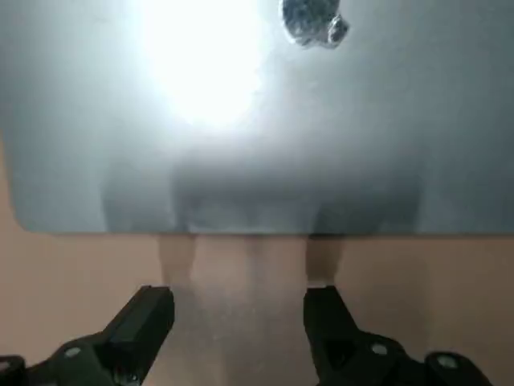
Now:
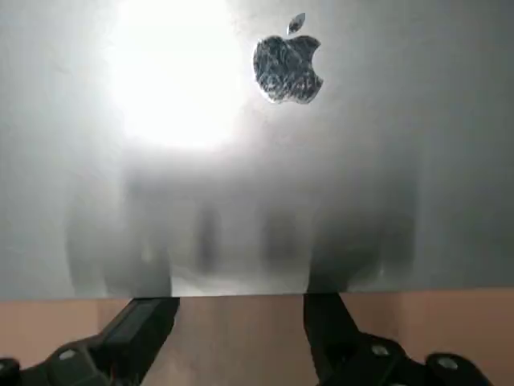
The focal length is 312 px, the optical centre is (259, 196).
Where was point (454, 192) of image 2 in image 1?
out of view
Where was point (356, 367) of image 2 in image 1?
on the gripper
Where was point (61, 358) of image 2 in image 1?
on the gripper
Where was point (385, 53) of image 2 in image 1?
out of view
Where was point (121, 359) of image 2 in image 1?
on the gripper
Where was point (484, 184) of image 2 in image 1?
out of view
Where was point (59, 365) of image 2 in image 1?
on the gripper
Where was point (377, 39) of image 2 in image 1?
out of view
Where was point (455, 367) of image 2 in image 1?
on the gripper
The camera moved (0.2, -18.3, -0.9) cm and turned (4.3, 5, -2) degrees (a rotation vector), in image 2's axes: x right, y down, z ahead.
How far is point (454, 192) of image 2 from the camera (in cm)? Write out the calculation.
Same point in image 1: out of view, so can't triangulate
Estimated depth ≈ 12.2 cm
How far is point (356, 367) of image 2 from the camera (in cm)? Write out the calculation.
Same point in image 1: it moves with the camera, so can't triangulate
Estimated depth ≈ 8.1 cm
